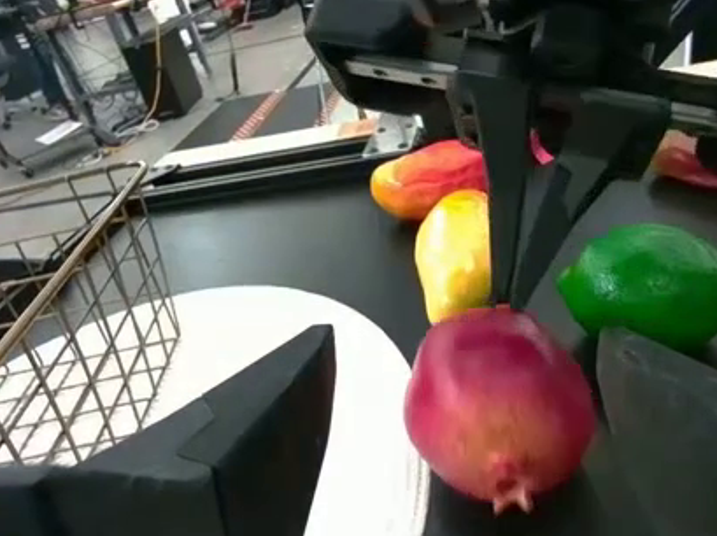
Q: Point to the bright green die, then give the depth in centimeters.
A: This image doesn't seem to have a bright green die in it.
